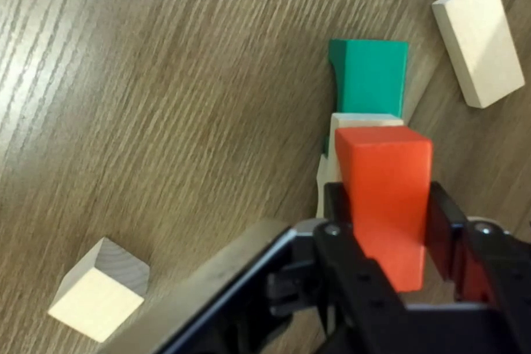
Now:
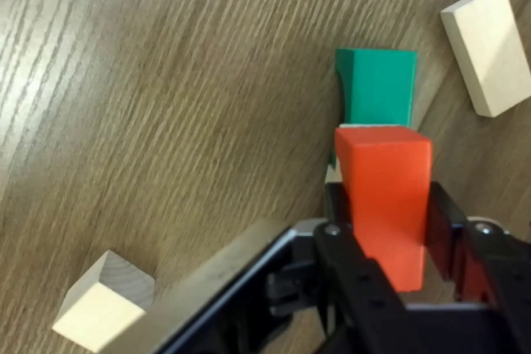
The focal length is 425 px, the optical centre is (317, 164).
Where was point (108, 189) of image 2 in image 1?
[104, 176]
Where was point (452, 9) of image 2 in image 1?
[443, 1]
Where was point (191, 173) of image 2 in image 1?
[186, 161]
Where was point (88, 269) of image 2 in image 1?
[83, 255]
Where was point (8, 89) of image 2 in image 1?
[4, 77]
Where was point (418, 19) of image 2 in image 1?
[410, 11]
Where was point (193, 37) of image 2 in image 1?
[188, 27]
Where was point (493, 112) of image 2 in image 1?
[483, 103]
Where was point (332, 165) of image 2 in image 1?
[325, 155]
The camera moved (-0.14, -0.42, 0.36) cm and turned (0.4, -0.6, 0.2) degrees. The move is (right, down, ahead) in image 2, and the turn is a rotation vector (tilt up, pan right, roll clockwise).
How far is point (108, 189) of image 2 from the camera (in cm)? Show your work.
Same point in image 1: (104, 176)
Lens distortion: small
Without the rotation = (104, 176) rotated by (-0.4, 0.6, -0.2) degrees = (110, 180)
Disparity in y = 180 − 189 = -9 px, too small to triangulate
Depth ≈ 20.5 cm
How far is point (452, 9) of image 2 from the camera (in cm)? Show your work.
Same point in image 1: (443, 1)
Lens distortion: small
Without the rotation = (443, 1) rotated by (-0.4, 0.6, -0.2) degrees = (447, 3)
Disparity in y = 3 − 9 = -6 px, too small to triangulate
Depth ≈ 20.6 cm
